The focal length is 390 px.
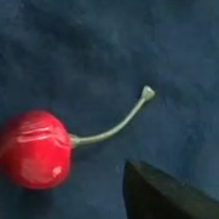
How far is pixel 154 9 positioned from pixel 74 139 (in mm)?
45

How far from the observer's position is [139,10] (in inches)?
4.62

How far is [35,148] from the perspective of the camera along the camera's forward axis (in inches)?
4.17

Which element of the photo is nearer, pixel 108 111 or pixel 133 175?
pixel 133 175

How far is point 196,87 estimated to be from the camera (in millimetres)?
132

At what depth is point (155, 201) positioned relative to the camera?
0.291ft

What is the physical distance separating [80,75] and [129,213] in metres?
0.04

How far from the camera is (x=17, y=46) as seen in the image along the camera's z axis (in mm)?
106

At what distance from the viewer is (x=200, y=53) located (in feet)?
0.42

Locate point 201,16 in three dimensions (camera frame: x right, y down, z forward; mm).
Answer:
(27, -28, 126)

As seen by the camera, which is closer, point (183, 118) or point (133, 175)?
point (133, 175)

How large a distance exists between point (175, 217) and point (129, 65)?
0.177ft

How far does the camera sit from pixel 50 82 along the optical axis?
0.372 ft

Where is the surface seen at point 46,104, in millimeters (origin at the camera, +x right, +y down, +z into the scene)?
(-19, -1, 115)

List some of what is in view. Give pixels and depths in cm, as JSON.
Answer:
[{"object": "red cherry", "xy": [32, 146], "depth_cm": 10.6}]

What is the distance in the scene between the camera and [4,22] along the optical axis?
0.335 ft
